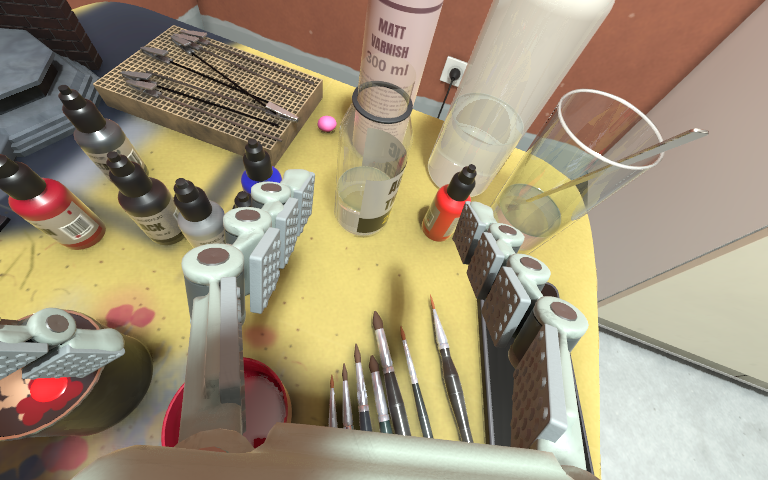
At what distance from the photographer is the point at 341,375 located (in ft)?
0.789

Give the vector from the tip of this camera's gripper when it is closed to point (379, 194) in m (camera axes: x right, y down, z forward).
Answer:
(-0.005, -0.026, 0.094)

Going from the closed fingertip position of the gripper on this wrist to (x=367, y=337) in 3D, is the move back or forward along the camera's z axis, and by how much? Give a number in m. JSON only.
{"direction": "forward", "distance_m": 0.107}

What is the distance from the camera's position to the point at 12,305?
0.747 ft

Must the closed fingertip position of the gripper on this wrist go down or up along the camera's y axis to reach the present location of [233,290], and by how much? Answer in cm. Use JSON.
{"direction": "down", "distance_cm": 2.1}

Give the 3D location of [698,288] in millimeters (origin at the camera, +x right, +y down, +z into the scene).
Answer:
(665, 103, 694)

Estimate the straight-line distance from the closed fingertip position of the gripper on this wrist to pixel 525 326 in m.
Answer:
0.072

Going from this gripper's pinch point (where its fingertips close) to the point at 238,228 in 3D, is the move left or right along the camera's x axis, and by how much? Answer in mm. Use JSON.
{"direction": "left", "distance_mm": 47}

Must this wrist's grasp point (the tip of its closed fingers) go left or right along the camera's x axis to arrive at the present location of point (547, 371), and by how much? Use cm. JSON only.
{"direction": "right", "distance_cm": 3.7}

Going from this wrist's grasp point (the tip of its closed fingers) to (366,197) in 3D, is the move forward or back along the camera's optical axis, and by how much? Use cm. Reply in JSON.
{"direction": "forward", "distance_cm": 9.6}

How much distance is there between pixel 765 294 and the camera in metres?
0.646

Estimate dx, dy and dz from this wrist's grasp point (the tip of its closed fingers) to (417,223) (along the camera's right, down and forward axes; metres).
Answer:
(0.031, -0.008, 0.168)

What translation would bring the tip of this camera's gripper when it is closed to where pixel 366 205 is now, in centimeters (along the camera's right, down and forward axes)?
(-1.5, -1.8, 10.5)

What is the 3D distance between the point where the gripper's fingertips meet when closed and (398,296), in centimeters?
14.1

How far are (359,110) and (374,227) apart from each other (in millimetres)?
114

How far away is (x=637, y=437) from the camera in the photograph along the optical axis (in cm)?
91.9

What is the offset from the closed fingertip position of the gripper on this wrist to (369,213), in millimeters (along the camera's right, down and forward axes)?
(-13, -13, 115)

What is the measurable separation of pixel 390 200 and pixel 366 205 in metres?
0.021

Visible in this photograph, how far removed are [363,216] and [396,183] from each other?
0.137 feet

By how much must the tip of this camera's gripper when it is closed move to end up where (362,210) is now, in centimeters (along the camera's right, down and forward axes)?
(-1.9, -1.5, 11.1)
